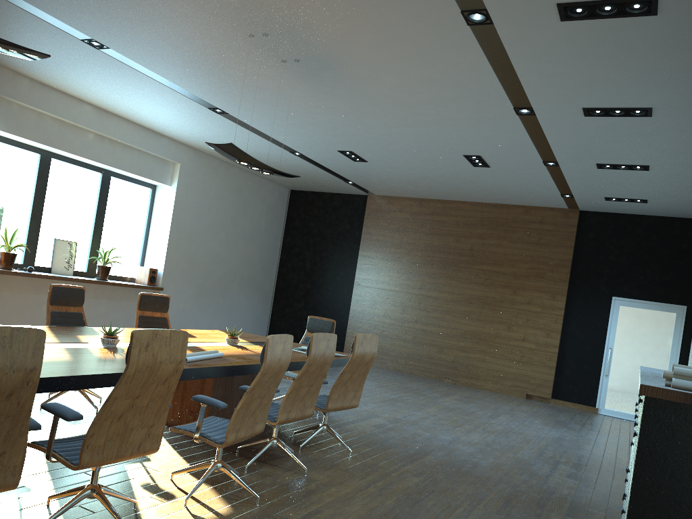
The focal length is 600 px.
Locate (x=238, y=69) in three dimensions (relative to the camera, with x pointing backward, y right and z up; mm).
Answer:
(-6587, -1186, 2397)

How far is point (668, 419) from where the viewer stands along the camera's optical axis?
2.98m

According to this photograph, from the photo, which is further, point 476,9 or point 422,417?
point 422,417

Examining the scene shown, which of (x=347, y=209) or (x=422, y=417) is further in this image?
(x=347, y=209)

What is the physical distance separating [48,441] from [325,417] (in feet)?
9.69

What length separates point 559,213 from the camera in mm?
11445

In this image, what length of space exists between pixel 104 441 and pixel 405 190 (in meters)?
9.78

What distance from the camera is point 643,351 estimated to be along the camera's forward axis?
10744mm

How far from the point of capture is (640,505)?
3.00 m

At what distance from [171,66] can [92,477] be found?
509 centimetres

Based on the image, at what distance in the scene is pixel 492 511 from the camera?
4525mm

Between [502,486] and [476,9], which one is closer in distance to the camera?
[476,9]

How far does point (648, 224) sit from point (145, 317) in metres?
8.88

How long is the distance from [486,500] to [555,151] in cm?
490

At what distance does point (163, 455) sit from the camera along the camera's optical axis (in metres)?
4.64

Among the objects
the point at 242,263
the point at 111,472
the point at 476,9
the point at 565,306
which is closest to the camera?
the point at 111,472

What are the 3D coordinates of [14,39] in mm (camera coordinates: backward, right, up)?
(-6755, -3740, 2794)

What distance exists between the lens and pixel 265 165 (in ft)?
18.7

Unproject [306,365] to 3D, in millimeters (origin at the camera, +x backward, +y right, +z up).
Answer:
(-4541, -300, -597)

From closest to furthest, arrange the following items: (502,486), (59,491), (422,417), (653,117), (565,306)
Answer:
(59,491) → (502,486) → (653,117) → (422,417) → (565,306)

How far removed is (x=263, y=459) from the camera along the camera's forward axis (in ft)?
16.2

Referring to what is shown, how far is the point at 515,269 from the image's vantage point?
11730mm

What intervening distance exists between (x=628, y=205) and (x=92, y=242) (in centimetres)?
916
